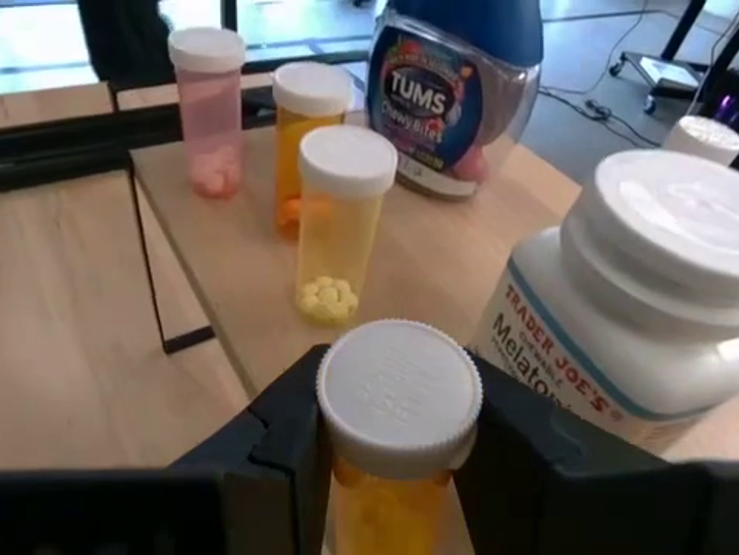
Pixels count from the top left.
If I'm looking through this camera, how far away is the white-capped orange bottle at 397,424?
Around 7.5 centimetres.
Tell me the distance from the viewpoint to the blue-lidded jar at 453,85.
Around 18.9 centimetres.
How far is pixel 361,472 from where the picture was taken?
Around 7.7 centimetres.
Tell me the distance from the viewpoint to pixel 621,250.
Around 9.2 centimetres.
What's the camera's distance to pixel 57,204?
Around 40.3 centimetres.
